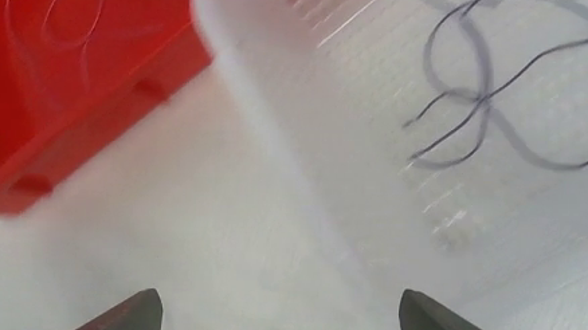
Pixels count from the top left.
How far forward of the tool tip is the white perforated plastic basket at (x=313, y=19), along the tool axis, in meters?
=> 0.282 m
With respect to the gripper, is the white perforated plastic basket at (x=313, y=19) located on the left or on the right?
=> right
